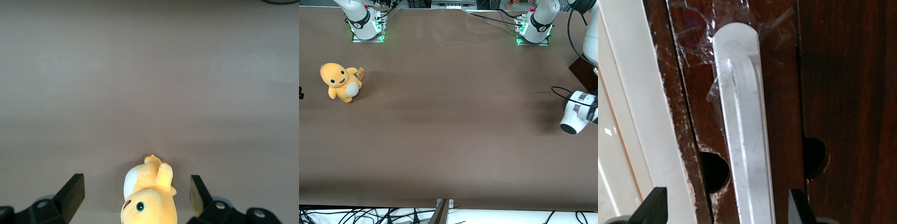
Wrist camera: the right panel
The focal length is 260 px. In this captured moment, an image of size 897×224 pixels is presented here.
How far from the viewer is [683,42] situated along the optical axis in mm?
165

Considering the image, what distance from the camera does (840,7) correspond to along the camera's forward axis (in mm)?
175

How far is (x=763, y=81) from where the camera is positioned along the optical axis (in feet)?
0.597

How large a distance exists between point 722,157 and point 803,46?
0.332 ft

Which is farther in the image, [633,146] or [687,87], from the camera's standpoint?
[633,146]

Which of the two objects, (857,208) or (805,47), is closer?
(805,47)

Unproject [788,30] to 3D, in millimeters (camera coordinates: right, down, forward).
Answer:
(27, -55, 174)

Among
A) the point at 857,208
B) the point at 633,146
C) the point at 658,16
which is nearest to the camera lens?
the point at 658,16

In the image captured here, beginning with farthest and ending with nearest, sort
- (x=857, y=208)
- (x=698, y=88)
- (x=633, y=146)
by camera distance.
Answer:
(x=857, y=208)
(x=633, y=146)
(x=698, y=88)

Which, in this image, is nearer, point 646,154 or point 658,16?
point 658,16

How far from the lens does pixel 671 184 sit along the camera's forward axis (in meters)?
0.217

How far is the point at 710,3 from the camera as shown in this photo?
158 mm

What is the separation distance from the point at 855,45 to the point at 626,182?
206mm

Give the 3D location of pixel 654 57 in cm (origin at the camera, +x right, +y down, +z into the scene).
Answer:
(-6.4, -3.7, 17.5)

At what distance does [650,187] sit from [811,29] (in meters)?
0.176

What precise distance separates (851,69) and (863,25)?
0.104 feet

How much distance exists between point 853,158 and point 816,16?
0.122 meters

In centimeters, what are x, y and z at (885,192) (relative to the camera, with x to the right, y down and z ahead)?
(12.5, 7.3, 24.2)

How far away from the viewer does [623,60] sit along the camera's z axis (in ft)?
0.569

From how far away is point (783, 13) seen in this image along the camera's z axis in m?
0.169

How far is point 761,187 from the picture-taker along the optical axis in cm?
19.7

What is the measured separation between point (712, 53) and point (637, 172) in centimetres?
11.5

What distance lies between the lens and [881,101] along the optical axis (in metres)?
0.207
